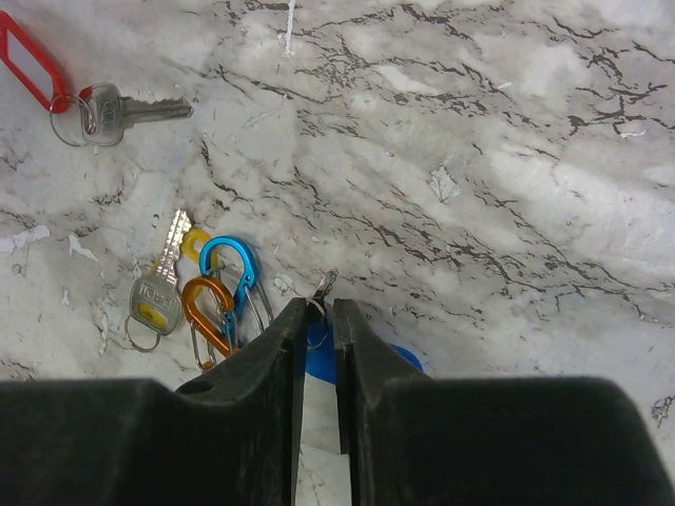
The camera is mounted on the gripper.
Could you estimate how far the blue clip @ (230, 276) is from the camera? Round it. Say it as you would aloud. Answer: six inches
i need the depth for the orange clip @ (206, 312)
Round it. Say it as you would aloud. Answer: seven inches
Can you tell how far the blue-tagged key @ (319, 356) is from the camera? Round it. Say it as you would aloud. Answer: six inches
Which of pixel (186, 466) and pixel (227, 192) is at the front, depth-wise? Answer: pixel (186, 466)
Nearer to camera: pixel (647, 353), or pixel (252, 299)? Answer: pixel (647, 353)
